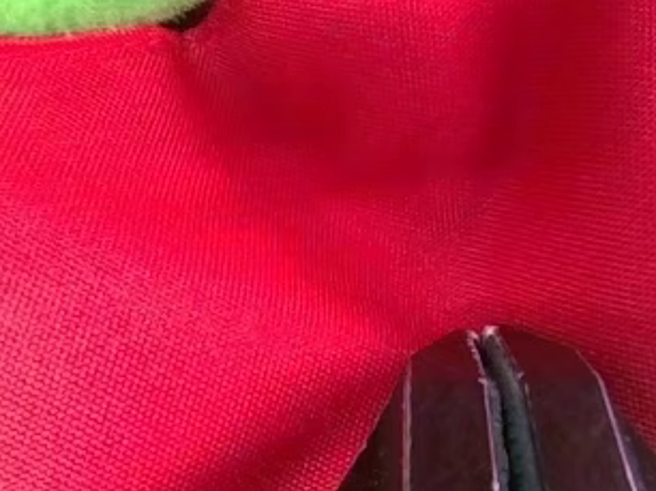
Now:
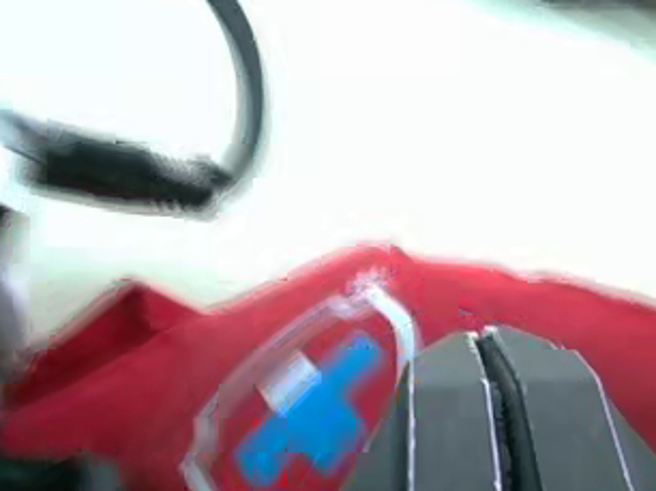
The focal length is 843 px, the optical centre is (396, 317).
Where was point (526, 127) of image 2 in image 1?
out of view
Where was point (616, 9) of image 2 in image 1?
out of view
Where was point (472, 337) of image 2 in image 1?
on the gripper
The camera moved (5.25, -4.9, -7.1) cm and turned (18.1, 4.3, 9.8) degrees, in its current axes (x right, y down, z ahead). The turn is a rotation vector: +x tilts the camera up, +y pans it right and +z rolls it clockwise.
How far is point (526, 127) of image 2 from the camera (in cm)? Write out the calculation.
Match in image 1: out of view, so can't triangulate
Depth by eye: about 40.0 cm
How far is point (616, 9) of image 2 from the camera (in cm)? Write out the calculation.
Match in image 1: out of view, so can't triangulate
Depth by eye: about 53.2 cm
